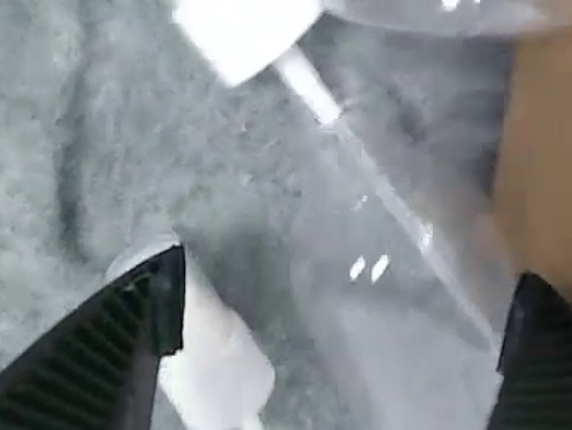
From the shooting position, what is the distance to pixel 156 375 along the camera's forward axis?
11.7 cm

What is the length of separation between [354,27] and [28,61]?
0.07 metres

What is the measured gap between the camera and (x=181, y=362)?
14.3 cm

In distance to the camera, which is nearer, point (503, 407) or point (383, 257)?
point (503, 407)

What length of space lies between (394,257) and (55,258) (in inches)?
3.02

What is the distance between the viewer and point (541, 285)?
12.8 cm

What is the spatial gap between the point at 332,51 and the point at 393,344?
0.249ft

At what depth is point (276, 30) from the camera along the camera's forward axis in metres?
0.12

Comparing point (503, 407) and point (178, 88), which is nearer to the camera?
point (503, 407)

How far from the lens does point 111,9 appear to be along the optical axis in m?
0.12

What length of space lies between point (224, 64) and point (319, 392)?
0.303 feet

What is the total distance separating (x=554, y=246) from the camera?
13.1 cm

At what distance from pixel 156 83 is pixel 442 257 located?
7.6 centimetres

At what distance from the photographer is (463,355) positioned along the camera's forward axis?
17.3 centimetres

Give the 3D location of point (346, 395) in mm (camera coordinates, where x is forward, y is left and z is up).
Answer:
(176, -15, -46)

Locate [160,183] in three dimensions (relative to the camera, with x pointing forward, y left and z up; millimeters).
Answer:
(142, 27, 7)

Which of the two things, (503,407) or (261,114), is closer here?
(503,407)

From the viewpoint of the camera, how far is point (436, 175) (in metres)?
0.15

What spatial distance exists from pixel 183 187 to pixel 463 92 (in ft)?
0.21

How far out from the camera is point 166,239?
0.481 ft

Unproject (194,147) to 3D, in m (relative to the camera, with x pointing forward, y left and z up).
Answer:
(0.140, 0.019, 0.014)
